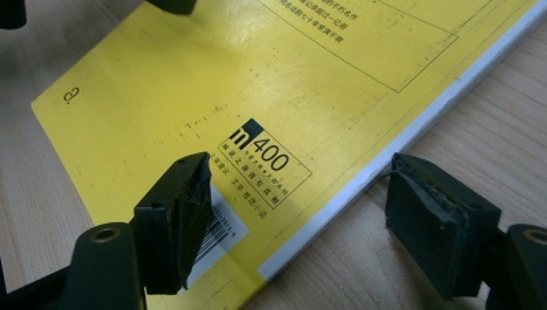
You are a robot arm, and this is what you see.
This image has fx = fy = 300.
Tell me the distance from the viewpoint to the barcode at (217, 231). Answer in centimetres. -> Looks like 9.2 centimetres.
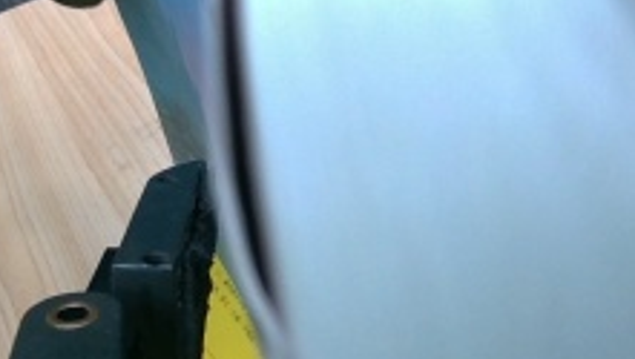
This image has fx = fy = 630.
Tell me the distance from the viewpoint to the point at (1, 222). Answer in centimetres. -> Looks like 31.2 centimetres.
